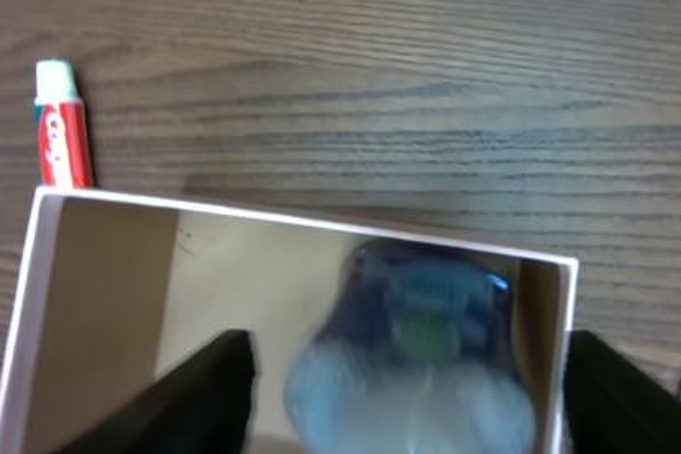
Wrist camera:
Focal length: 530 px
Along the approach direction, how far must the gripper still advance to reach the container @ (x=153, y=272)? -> ~5.7 inches
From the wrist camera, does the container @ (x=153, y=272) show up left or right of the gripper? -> left
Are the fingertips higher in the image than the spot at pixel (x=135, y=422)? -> yes
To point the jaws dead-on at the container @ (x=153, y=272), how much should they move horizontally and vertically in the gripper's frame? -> left by 4.8 inches, down by 3.4 inches
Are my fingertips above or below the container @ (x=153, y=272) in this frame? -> below
